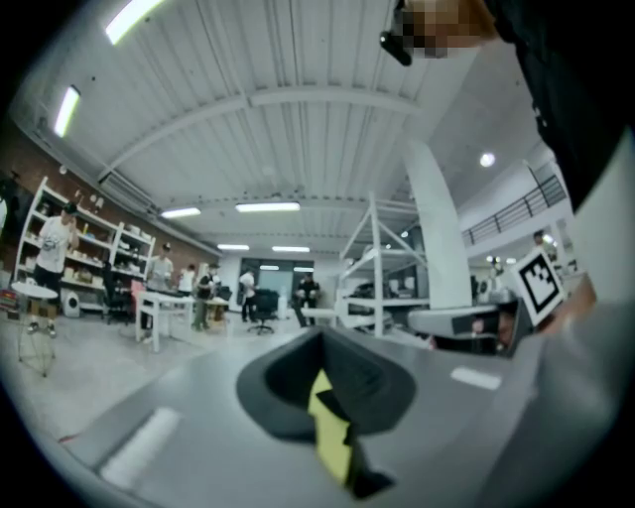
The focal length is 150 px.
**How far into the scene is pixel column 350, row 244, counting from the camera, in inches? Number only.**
86.6

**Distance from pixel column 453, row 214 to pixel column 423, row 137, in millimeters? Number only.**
982

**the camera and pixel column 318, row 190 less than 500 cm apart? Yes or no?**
yes

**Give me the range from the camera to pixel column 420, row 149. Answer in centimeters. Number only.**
119.0

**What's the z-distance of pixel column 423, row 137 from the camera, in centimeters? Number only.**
118.9

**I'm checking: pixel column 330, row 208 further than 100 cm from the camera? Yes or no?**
yes

